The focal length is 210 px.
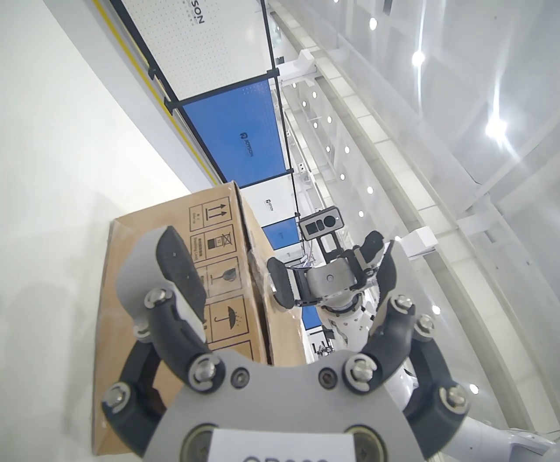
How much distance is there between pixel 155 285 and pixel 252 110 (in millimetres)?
2643

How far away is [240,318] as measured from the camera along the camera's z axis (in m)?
0.165

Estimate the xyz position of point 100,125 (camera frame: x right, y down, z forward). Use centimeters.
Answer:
(-25.5, -14.5, 27.1)

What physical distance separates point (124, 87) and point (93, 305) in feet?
6.184

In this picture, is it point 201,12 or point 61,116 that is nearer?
point 61,116

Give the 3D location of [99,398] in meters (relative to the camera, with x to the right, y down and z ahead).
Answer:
(-0.154, 0.138, 0.157)

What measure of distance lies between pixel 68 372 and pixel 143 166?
0.306 metres

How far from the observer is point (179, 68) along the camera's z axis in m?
1.813

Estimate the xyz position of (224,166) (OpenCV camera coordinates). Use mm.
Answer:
(-855, -899, 2906)

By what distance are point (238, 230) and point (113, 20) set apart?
2.349 metres

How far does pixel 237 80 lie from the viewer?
2.018 m

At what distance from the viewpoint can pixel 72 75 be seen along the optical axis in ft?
0.776

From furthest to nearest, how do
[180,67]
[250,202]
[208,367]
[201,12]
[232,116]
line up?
[250,202], [232,116], [180,67], [201,12], [208,367]

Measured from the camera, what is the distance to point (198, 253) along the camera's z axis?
0.201m

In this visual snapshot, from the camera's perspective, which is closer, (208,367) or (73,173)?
(208,367)

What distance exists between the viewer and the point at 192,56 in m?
1.755

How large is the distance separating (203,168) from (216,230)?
2.751m

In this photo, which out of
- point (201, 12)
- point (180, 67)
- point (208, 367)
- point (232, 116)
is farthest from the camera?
point (232, 116)

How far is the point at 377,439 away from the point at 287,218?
14.268 feet

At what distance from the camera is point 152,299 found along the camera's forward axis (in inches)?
2.90

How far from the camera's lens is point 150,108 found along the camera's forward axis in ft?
5.641

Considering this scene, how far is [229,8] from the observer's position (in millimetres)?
1539

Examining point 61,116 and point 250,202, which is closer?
point 61,116
